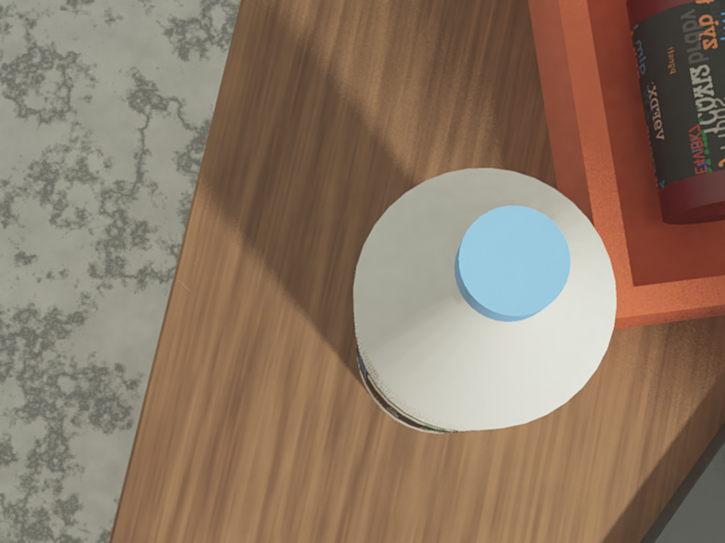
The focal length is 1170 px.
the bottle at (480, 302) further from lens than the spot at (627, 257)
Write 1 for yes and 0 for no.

0

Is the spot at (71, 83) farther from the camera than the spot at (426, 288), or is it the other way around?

the spot at (71, 83)

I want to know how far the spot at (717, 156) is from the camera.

56.9cm

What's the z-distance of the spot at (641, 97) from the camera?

63.9cm

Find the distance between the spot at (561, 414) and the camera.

61.8cm

